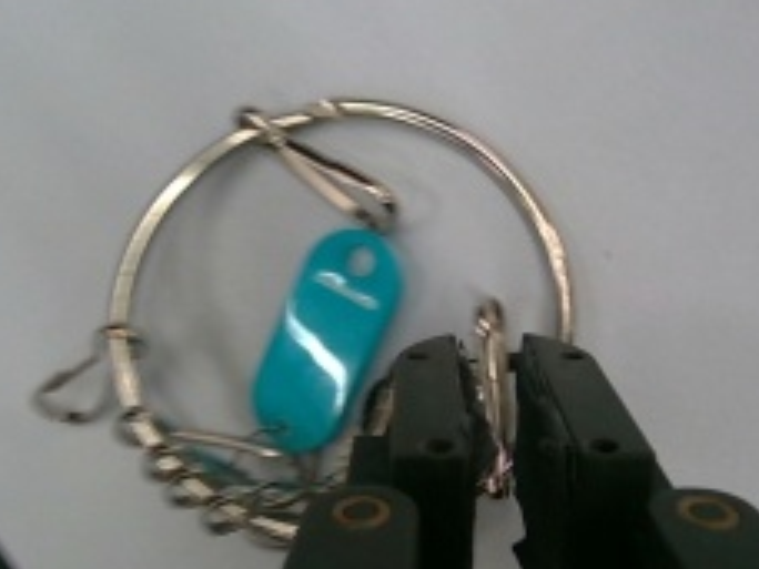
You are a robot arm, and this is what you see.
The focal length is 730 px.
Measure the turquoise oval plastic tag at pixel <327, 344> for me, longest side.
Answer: 4.8 centimeters
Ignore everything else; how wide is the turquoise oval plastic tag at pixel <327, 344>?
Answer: 2.1 centimeters
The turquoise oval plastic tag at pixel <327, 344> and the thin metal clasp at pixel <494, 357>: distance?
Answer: 3.4 centimeters
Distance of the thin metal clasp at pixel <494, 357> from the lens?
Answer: 14.5 centimeters
